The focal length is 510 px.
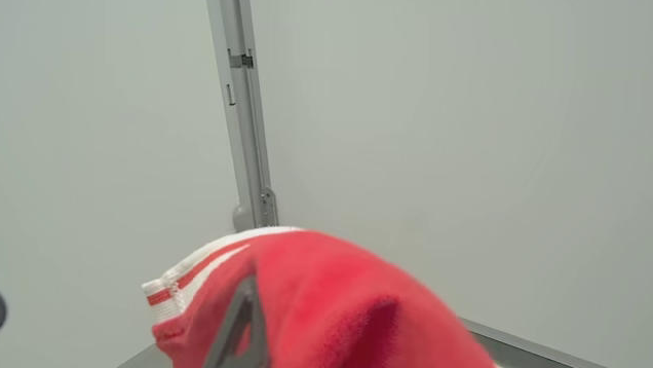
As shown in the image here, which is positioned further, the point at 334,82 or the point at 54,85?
the point at 334,82

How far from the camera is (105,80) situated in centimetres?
69.2

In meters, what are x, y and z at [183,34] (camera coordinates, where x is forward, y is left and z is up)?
(0.781, 0.219, 0.227)

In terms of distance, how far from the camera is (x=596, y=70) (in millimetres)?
646

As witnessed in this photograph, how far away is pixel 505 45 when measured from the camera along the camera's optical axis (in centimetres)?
69.5

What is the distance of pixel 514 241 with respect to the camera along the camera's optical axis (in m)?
0.771

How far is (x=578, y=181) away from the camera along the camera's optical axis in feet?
2.278

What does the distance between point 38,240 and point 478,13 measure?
65.4 centimetres

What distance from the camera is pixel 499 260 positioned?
794mm

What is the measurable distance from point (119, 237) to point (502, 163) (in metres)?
0.570

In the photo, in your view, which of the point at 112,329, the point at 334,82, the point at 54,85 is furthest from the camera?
the point at 334,82

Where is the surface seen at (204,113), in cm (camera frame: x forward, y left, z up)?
(84.0, 20.3, 11.6)

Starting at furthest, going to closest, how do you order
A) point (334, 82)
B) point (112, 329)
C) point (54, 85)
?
point (334, 82) > point (112, 329) > point (54, 85)

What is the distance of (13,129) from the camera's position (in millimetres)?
602

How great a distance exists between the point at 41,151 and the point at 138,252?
22.4cm

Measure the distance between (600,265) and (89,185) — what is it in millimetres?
708

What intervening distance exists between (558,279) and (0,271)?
2.522ft

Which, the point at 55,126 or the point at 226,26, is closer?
the point at 55,126

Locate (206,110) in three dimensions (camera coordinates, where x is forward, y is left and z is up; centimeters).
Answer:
(84.3, 20.0, 12.1)

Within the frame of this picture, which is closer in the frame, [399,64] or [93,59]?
[93,59]

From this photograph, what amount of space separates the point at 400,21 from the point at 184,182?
411 millimetres

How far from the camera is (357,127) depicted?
0.869m

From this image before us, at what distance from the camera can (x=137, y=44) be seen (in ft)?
2.373
